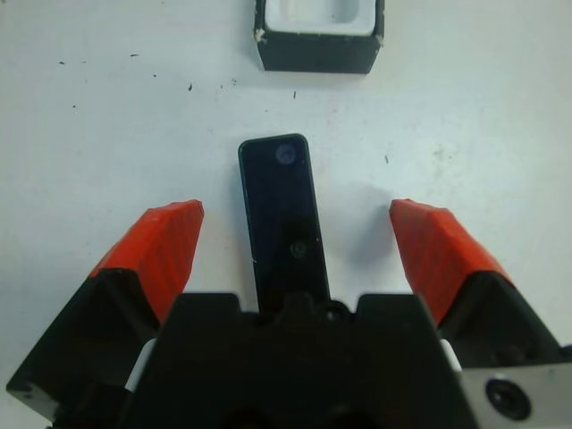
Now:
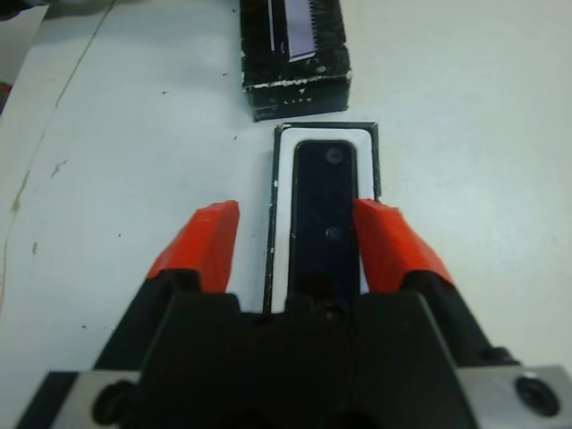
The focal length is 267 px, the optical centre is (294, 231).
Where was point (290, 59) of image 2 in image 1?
out of view
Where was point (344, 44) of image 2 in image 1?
out of view
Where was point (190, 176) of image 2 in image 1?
out of view
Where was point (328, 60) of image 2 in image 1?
out of view
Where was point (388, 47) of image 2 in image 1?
out of view
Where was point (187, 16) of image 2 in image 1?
out of view
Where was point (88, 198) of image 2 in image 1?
out of view
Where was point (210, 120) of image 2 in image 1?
out of view
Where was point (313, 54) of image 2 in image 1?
out of view
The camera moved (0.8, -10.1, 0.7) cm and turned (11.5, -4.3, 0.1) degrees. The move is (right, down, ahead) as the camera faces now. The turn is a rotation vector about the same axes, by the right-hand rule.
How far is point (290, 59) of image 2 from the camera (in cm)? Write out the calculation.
In image 1: out of view, so can't triangulate
Estimated depth ~ 13.1 cm
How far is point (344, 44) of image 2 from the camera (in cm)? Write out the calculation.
In image 1: out of view, so can't triangulate
Estimated depth ~ 13.0 cm
